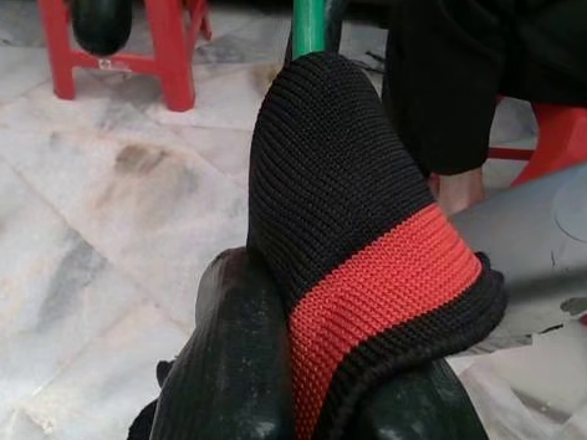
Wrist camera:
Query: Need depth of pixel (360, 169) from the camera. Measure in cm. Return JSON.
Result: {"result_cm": 7.1}
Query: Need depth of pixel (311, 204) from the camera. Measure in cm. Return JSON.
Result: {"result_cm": 7.0}
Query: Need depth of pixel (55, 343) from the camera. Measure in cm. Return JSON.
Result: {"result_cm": 84.2}
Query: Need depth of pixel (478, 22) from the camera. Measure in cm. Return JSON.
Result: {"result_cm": 60.4}
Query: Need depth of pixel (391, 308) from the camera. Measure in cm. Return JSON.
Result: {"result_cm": 6.1}
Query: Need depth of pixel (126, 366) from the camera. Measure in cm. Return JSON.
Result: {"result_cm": 83.9}
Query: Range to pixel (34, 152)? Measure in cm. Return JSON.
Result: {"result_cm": 108.7}
